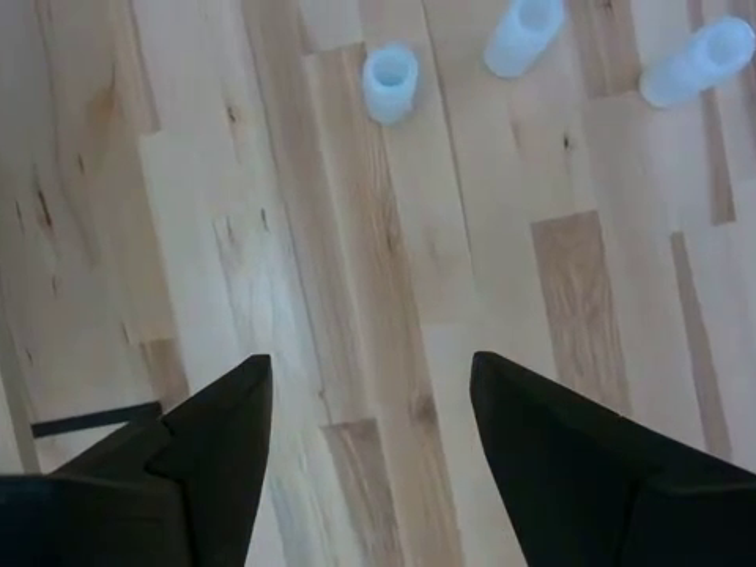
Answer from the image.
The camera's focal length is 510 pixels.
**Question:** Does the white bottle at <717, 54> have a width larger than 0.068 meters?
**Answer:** no

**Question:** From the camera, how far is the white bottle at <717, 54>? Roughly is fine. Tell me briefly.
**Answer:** Its depth is about 0.28 meters.

